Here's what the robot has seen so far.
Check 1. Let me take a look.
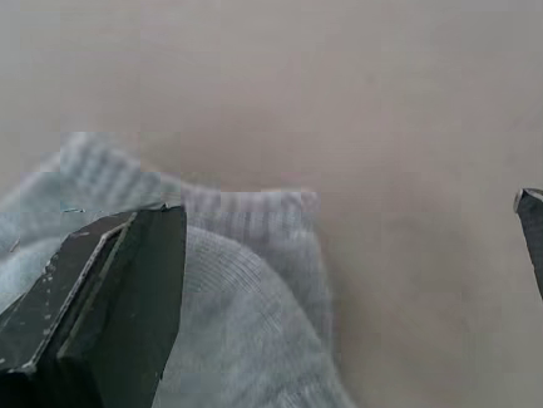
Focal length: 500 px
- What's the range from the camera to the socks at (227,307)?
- Roughly 10.8 cm
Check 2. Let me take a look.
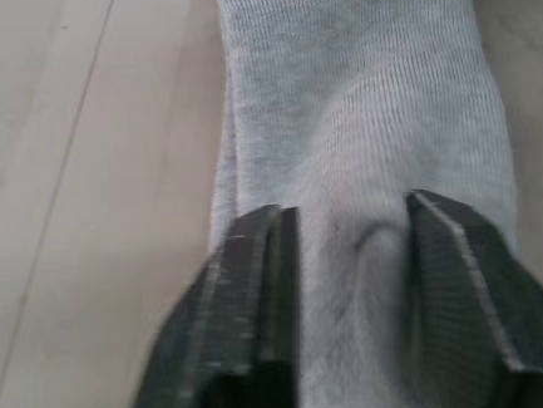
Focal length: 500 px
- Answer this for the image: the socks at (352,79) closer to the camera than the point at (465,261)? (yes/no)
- No
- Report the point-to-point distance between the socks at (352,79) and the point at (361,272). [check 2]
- Roughly 5.9 cm
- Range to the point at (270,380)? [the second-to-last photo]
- Roughly 11.2 cm
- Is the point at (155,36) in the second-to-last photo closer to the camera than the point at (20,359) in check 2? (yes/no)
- No
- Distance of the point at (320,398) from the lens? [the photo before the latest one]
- Roughly 11.2 cm
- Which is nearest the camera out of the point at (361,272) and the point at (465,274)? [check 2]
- The point at (465,274)
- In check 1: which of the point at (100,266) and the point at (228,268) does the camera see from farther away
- The point at (228,268)
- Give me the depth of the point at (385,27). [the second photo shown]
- Roughly 13.3 cm
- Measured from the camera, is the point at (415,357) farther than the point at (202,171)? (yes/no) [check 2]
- No
